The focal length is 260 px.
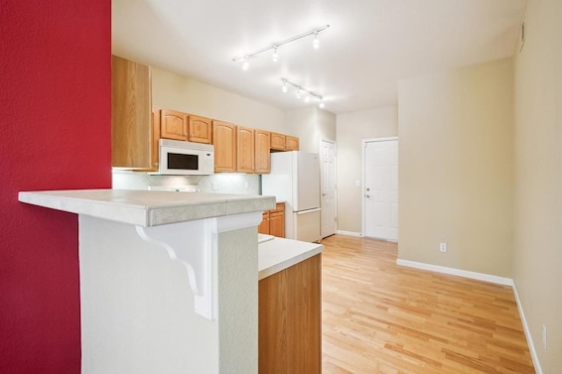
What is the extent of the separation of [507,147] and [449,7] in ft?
6.07

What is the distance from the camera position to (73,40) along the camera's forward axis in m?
1.11

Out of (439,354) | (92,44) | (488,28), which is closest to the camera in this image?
(92,44)

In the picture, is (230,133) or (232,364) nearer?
(232,364)

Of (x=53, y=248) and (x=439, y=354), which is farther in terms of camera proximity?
(x=439, y=354)

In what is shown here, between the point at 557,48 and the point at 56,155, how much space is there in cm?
245

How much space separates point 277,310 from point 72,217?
0.93 m

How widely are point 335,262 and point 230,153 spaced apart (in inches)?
89.4

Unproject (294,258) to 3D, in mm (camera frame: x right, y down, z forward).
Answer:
(59, 304, 1139)

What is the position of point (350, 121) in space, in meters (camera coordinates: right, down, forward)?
(1.51, -1.44, 5.66)

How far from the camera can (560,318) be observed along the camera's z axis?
51.4 inches

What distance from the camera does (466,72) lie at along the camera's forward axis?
10.5ft

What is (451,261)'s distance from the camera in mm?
3410

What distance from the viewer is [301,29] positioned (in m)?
2.40

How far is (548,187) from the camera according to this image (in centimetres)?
152

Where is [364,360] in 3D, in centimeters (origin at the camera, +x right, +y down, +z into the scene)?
(59, 121, 188)

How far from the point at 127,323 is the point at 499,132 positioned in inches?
153

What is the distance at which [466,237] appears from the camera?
329 cm

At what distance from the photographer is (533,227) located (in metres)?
1.90

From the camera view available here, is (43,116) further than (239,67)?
No

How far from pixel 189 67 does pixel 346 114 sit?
3532mm

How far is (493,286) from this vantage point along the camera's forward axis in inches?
120

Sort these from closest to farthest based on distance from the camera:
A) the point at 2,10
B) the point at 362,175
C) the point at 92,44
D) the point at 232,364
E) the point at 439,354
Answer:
the point at 232,364 → the point at 2,10 → the point at 92,44 → the point at 439,354 → the point at 362,175
